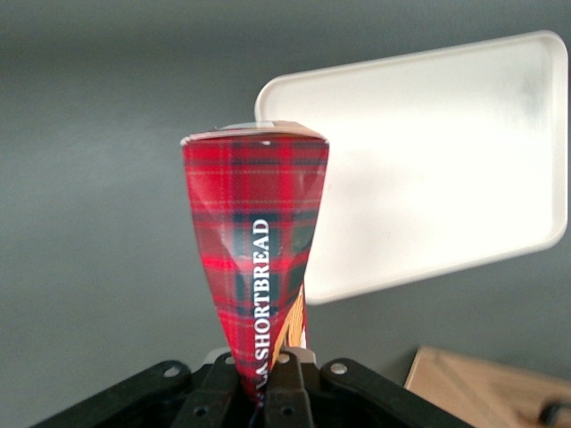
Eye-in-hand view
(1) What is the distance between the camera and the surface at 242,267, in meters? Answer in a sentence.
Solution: The camera is separated from the surface at 242,267 by 0.100 meters.
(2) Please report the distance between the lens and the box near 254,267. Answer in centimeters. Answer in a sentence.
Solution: The camera is separated from the box near 254,267 by 9.9 centimeters.
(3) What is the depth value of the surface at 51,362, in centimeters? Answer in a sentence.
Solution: Along the camera's viewing axis, the surface at 51,362 is 40.6 centimeters out.
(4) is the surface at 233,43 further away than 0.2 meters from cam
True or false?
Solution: true
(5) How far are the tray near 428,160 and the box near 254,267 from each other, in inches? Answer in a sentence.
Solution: The vector from the tray near 428,160 to the box near 254,267 has a length of 14.8 inches.
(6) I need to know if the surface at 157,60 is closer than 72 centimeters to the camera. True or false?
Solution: true
